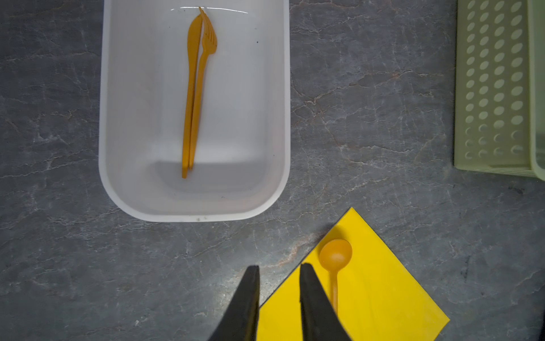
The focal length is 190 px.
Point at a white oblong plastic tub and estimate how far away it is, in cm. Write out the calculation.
Pixel: (123, 118)
Opposite edges: (100, 111), (289, 111)
Apparent size = 289 − 100 = 189 px
Real size ≈ 16.4 cm
Depth = focal length × real size ÷ apparent size = 190 × 16.4 ÷ 189 = 16.5 cm
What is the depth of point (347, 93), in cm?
25.9
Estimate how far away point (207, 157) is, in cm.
23.2
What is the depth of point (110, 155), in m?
0.166
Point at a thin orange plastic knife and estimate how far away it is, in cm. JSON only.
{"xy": [190, 88], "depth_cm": 23.0}
